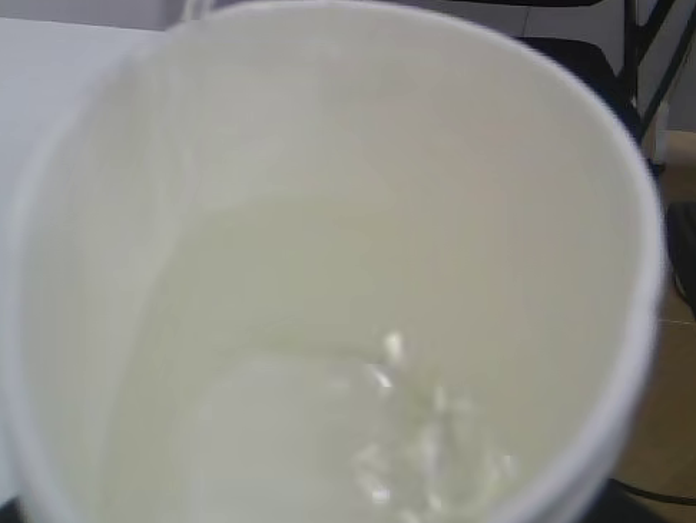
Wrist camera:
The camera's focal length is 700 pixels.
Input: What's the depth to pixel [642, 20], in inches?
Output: 64.0 in from the camera.
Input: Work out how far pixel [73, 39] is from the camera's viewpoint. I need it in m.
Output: Roughly 0.645 m.
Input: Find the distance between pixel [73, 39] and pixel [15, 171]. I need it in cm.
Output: Looks like 22.6 cm.
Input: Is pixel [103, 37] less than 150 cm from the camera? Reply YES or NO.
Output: YES
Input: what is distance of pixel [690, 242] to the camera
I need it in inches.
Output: It's about 17.6 in away.
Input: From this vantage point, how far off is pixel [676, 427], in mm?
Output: Roughly 1225 mm.
